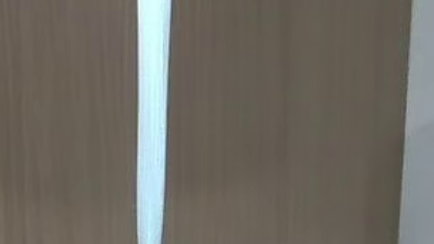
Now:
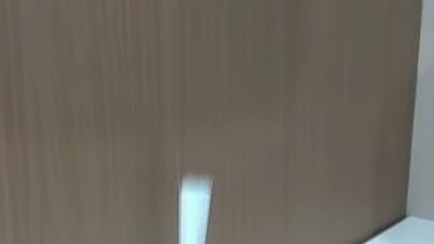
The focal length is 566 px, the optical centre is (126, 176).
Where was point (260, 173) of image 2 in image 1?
[253, 231]
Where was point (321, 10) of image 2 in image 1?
[313, 73]
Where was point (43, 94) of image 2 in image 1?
[41, 159]
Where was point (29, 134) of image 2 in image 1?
[26, 198]
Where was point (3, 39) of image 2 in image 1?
[4, 106]
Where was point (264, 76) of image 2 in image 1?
[258, 137]
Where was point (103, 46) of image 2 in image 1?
[101, 111]
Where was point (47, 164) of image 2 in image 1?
[44, 227]
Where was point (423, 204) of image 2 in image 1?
out of view
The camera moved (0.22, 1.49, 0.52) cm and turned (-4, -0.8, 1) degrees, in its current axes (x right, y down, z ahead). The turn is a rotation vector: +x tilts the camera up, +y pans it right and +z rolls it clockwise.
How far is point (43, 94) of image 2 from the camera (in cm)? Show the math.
Match in image 1: (41, 159)
Lens distortion: small
Without the rotation = (41, 159) rotated by (4, 0.8, -1) degrees = (48, 121)
Disparity in y = 121 - 94 = 27 px
Pixels from centre = 121 - 176 = -55 px
Depth = (focal length * move down - pixels from centre * move ahead) / disparity = (566 * 1.49 - (-55) * 0.52) / 27 = (843.34 - (-28.6)) / 27 = 871.94 / 27 = 32.3 cm
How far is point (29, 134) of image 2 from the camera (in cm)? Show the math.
Match in image 1: (26, 198)
Lens distortion: small
Without the rotation = (26, 198) rotated by (4, 0.8, -1) degrees = (34, 160)
Disparity in y = 160 - 134 = 26 px
Pixels from centre = 160 - 176 = -16 px
Depth = (focal length * move down - pixels from centre * move ahead) / disparity = (566 * 1.49 - (-16) * 0.52) / 26 = (843.34 - (-8.32)) / 26 = 851.66 / 26 = 32.8 cm
